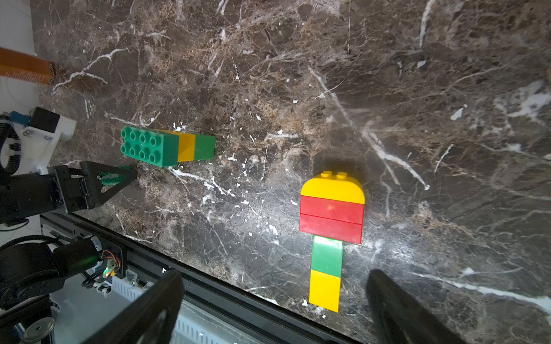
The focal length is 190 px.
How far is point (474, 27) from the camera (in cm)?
16.6
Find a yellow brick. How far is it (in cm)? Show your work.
Pixel: (324, 283)
Edges: (323, 307), (326, 274)
Apparent size = √((326 − 323)² + (307 − 274)²) = 33 px
Actual size ≈ 3.7 cm
Distance from the camera = focal length × actual size ÷ apparent size = 190 × 3.7 ÷ 33 = 21.3 cm
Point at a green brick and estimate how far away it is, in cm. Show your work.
Pixel: (326, 247)
Edges: (325, 273), (328, 238)
Apparent size = √((328 − 325)² + (273 − 238)²) = 35 px
Actual size ≈ 3.7 cm
Distance from the camera = focal length × actual size ÷ apparent size = 190 × 3.7 ÷ 35 = 20.1 cm
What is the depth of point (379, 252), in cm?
21.4
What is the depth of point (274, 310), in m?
0.275
